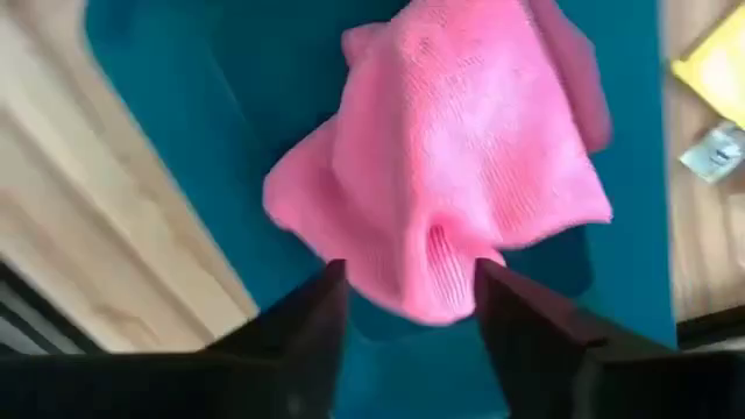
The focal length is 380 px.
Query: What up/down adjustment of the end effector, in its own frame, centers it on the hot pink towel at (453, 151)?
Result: 0.03 m up
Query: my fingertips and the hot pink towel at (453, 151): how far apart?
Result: 0.05 m
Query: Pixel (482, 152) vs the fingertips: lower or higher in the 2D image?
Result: higher
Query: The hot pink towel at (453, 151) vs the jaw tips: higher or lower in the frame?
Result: higher
